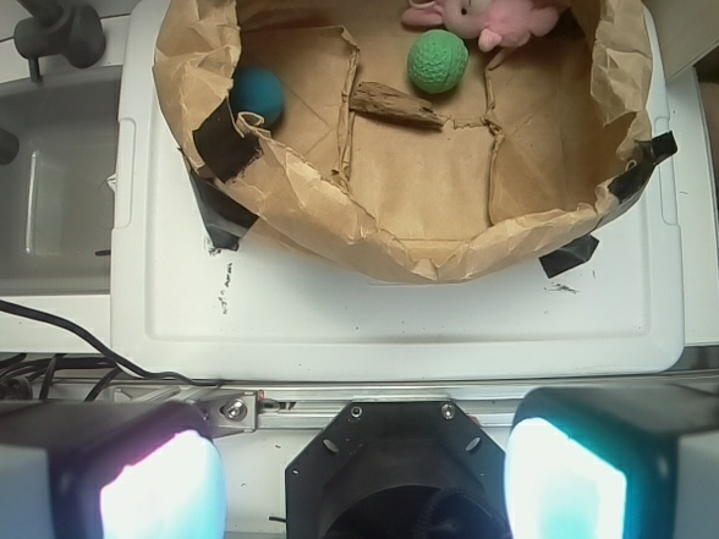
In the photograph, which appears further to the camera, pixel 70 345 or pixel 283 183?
pixel 70 345

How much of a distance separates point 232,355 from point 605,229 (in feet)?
0.91

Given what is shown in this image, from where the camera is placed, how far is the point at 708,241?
286 mm

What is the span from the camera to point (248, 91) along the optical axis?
26.3 cm

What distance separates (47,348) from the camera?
286 mm

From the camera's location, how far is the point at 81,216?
31.2 centimetres

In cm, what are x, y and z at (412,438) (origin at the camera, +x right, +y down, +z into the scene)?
(3.4, 10.7, 25.2)

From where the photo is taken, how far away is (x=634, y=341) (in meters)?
0.28

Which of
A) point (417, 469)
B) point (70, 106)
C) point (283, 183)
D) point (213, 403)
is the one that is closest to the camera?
point (283, 183)

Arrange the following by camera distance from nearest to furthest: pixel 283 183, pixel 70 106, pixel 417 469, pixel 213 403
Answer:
pixel 283 183, pixel 417 469, pixel 213 403, pixel 70 106

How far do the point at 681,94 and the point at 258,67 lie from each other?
1.056 ft

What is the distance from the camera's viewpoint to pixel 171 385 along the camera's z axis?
0.28 m

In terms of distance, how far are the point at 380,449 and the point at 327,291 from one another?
0.11 metres

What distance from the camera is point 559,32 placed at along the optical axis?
274mm

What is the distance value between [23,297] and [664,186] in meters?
0.50

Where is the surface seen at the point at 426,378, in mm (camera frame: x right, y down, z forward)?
(46, 75, 276)

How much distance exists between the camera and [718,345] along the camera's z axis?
281 mm

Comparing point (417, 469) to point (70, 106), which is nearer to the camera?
point (417, 469)

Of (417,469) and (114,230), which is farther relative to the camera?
(114,230)

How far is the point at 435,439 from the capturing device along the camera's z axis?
252mm

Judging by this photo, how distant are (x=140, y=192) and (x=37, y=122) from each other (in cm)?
13.9

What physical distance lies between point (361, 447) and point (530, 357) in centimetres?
13.1

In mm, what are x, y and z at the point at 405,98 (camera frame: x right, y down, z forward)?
(31, -116, 275)
